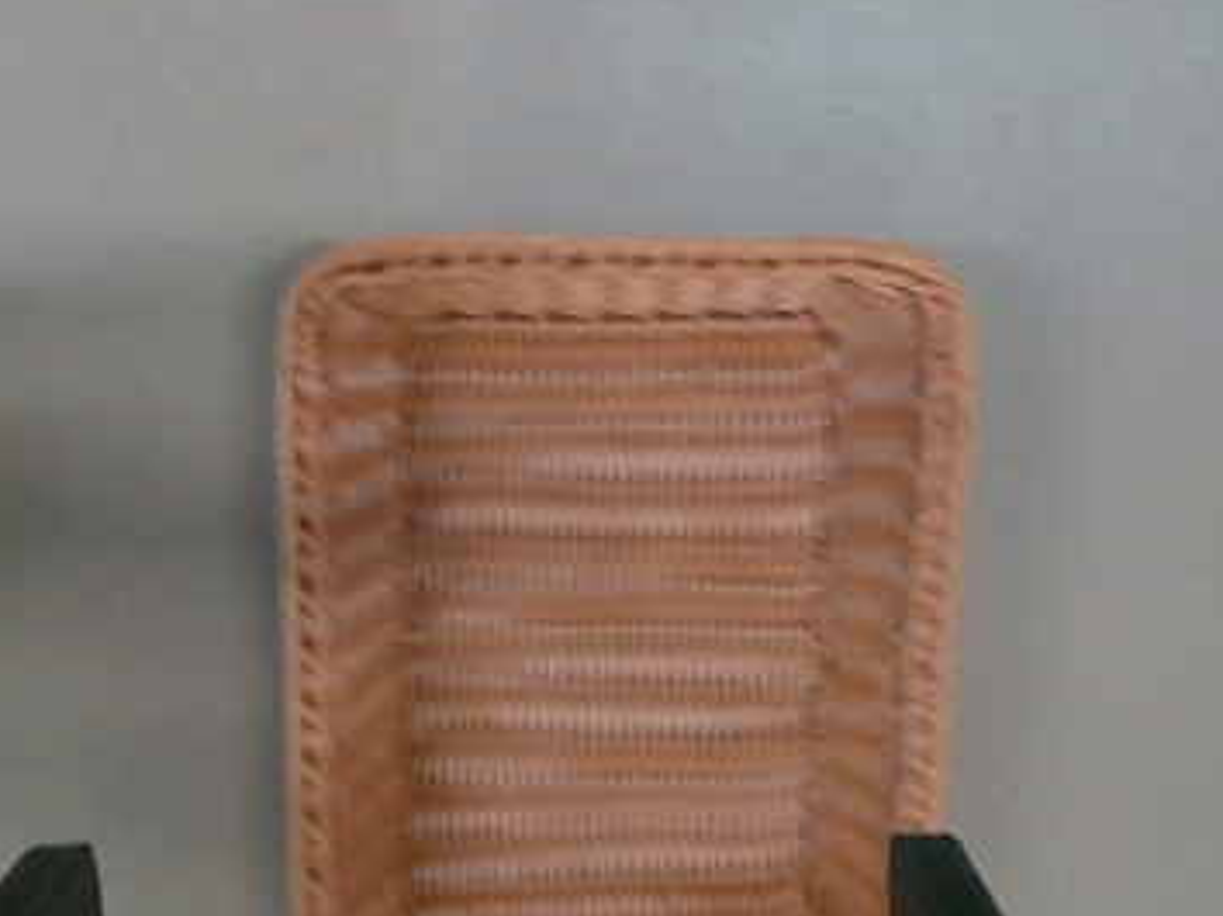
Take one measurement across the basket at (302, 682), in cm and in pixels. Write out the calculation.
Real size ~ 24.7 cm
Edge pixels: (283, 667), (943, 678)
Apparent size = sqrt((943 - 283)**2 + (678 - 667)**2) = 660 px
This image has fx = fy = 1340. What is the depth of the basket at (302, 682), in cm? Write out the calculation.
Distance = focal length * real size / apparent size = 1340 * 24.7 / 660 = 50.1 cm
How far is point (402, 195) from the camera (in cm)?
52.7
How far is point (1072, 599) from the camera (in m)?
0.551
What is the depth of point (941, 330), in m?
0.469
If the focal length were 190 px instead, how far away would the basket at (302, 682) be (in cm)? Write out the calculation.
Distance = focal length * real size / apparent size = 190 * 24.7 / 660 = 7.1 cm
